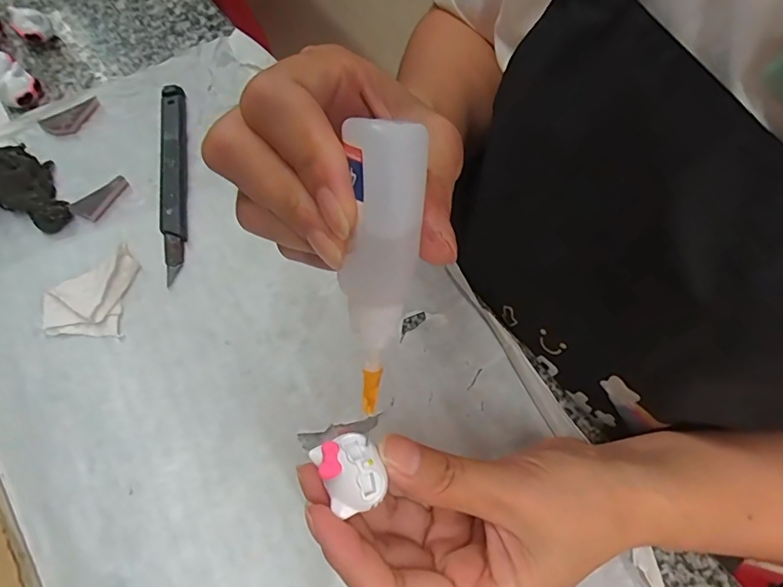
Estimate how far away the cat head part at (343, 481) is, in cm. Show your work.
Edges: (336, 436), (368, 511)
True size across the line of sight ≈ 2.7 cm
Apparent size = √((368 - 336)² + (511 - 436)²) = 82 px
Focal length ≈ 500 px
Distance = focal length · true size / apparent size = 500 · 2.7 / 82 = 16.5 cm
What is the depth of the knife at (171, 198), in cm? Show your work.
Edges: (173, 84), (171, 284)
True size across the line of sight ≈ 12.6 cm
Apparent size = √((173 - 171)² + (284 - 84)²) = 200 px
Distance = focal length · true size / apparent size = 500 · 12.6 / 200 = 31.5 cm
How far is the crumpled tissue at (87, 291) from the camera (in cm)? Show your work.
Edges: (126, 245), (47, 334)
True size across the line of sight ≈ 6.7 cm
Apparent size = √((126 - 47)² + (334 - 245)²) = 119 px
Distance = focal length · true size / apparent size = 500 · 6.7 / 119 = 28.2 cm
